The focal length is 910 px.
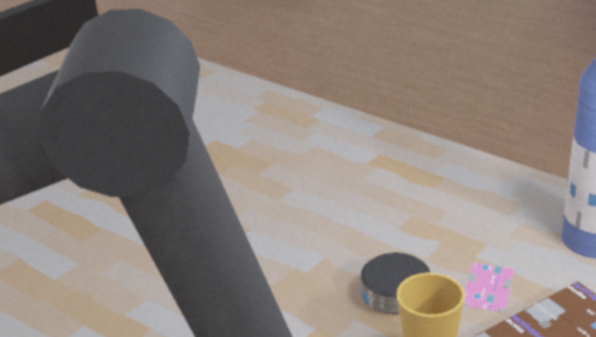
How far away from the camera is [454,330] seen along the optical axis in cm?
94.9

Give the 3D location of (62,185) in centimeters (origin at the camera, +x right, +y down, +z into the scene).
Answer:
(-33.9, 2.5, 137.3)

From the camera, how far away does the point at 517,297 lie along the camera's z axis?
1085 millimetres

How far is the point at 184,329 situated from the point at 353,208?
31.3 centimetres

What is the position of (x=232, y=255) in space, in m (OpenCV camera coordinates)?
(-0.036, 0.049, 0.518)

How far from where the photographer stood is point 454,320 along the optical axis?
0.937m

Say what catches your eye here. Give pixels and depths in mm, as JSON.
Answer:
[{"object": "can", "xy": [387, 278], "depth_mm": 1079}, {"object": "cup", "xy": [428, 330], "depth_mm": 936}, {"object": "card", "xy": [488, 287], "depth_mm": 1104}]

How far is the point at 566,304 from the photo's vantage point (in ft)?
3.378

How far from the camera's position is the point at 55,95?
1.448ft

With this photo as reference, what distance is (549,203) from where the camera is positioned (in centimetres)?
125.0

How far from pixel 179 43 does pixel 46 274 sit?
0.769 metres

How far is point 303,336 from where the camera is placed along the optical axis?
3.464 ft

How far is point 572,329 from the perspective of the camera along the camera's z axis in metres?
0.994
